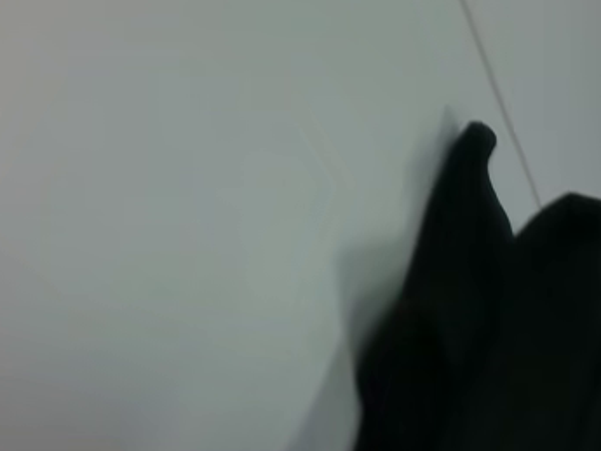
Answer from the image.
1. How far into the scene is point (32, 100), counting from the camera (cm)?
I'd say 17.0 centimetres.
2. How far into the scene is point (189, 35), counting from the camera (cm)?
I'd say 22.0 centimetres.
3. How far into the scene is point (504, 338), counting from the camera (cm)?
I'd say 31.0 centimetres.
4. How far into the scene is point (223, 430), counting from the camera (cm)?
I'd say 19.8 centimetres.
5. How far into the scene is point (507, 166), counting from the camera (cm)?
I'd say 40.2 centimetres.
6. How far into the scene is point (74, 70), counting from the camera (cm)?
I'd say 18.2 centimetres.
